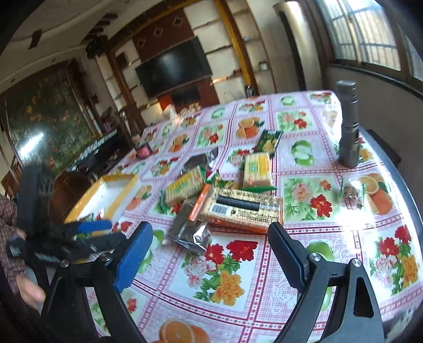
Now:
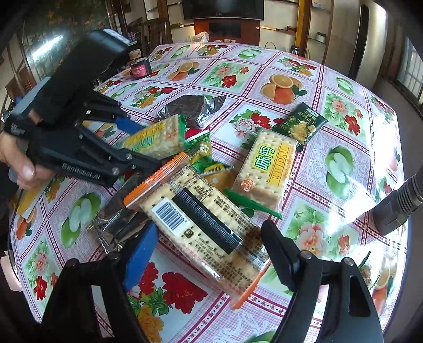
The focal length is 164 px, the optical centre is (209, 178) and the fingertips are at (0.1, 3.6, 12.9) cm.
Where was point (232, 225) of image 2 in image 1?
[251, 199]
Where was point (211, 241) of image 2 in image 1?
[246, 210]
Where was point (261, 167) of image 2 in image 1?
[253, 171]
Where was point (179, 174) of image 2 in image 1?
[213, 191]
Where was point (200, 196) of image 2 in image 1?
[228, 195]
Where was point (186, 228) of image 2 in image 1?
[230, 210]
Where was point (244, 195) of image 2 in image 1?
[251, 187]
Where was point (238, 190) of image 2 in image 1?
[247, 186]
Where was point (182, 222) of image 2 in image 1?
[227, 209]
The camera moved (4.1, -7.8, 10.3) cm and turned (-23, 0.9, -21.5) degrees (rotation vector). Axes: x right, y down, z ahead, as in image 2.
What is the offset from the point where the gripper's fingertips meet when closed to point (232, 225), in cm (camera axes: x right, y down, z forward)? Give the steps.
In image 1: (251, 199)
Lens distortion: small
Without the rotation = (251, 199) rotated by (23, -0.9, 21.5) degrees = (250, 147)
Parallax in y = 147 − 225 = -78 px
Pixels from centre = 147 − 178 = -31 px
Depth = (focal length × move down − pixels from centre × move ahead) ÷ parallax = (164 × (-7.8) − (-31) × 10.3) ÷ (-78) = (-1279.2 − (-319.3)) ÷ (-78) = -959.9 ÷ (-78) = 12.3 cm
Right of the camera ≈ 1.8 cm
Down from the camera ≈ 3.7 cm
Offset = (right, down, depth) − fingertips = (1.8, 3.7, 12.3) − (0.1, 3.6, 12.9) = (1.7, 0.1, -0.6) cm
If I closed now, would that point be between the fingertips? yes
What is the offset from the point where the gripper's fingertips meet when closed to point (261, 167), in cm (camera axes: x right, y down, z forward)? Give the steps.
In image 1: (253, 171)
Lens distortion: small
Without the rotation = (253, 171) rotated by (23, -0.9, 21.5) degrees = (266, 120)
Parallax in y = 120 − 167 = -47 px
Pixels from centre = 120 − 178 = -58 px
Depth = (focal length × move down − pixels from centre × move ahead) ÷ parallax = (164 × (-7.8) − (-58) × 10.3) ÷ (-47) = (-1279.2 − (-597.4)) ÷ (-47) = -681.8 ÷ (-47) = 14.5 cm
Right of the camera ≈ 4.8 cm
Down from the camera ≈ -1.0 cm
Offset = (right, down, depth) − fingertips = (4.8, -1.0, 14.5) − (0.1, 3.6, 12.9) = (4.7, -4.6, 1.6) cm
If I closed now, would that point be between the fingertips? no
